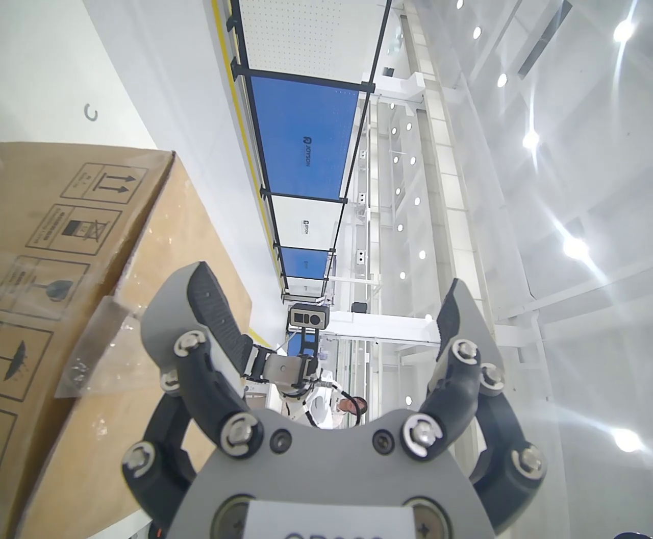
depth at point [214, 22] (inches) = 61.3
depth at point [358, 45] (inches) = 71.1
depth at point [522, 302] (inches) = 162.9
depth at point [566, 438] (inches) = 118.0
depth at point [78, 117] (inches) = 9.4
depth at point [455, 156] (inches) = 220.2
